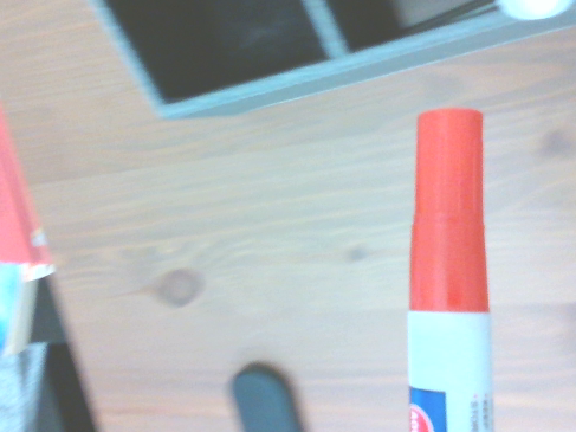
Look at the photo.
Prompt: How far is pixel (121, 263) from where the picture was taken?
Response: 434 millimeters

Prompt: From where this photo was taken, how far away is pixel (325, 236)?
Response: 373 millimeters

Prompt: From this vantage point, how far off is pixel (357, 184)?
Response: 359 millimeters

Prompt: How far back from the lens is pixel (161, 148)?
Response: 403 millimeters

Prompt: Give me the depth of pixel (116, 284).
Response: 439 millimeters

